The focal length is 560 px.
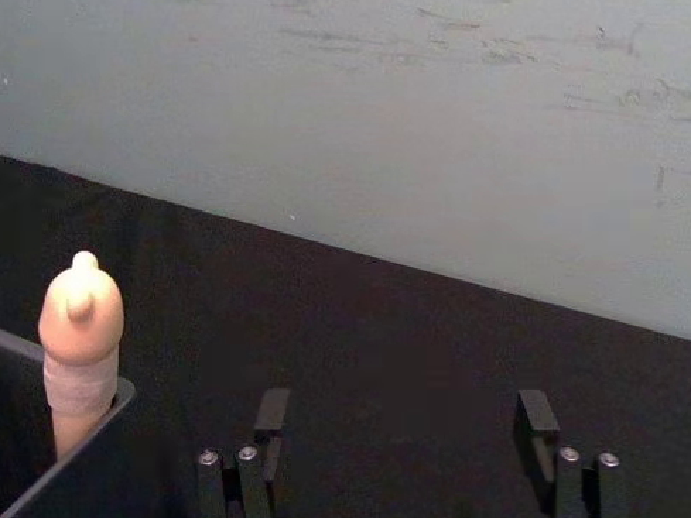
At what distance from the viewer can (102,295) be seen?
127mm

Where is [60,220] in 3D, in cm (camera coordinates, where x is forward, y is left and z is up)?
(44.9, 22.4, 3.1)

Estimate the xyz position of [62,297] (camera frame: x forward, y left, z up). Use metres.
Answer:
(0.125, 0.061, -0.008)

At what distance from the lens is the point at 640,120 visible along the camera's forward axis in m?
0.32

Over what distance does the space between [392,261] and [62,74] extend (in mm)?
321

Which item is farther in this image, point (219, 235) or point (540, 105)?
point (219, 235)

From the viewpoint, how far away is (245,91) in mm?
414

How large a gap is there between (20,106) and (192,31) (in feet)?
0.70

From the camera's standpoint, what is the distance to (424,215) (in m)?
0.41

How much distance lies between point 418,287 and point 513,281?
7.2 centimetres

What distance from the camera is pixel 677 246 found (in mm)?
345

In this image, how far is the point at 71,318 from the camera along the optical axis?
12.3cm

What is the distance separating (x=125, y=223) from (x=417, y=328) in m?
0.25

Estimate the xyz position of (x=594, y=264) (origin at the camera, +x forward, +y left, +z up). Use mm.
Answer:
(374, -172, -4)

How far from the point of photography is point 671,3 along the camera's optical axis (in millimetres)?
282

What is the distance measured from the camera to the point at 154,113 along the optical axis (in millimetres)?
458

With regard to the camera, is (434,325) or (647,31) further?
(434,325)

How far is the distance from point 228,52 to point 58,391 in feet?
1.07

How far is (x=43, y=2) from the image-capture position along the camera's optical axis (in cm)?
44.5

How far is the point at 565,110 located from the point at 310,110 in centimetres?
17.6
